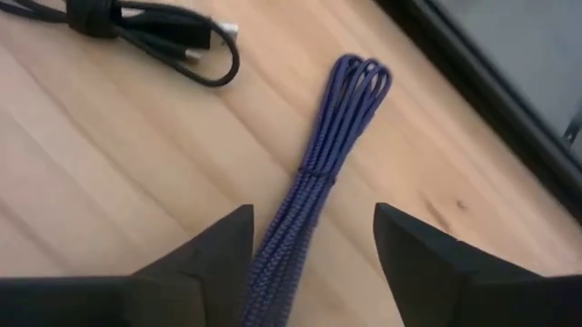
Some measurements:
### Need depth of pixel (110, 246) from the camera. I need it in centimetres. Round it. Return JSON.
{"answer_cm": 11}

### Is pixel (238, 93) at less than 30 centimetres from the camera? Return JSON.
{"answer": true}

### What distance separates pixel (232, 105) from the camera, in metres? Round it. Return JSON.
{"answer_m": 0.15}

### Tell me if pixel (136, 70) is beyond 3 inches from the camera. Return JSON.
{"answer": true}

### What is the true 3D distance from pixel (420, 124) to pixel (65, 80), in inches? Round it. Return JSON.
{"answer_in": 7}

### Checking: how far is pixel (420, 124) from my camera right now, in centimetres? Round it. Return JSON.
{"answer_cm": 18}

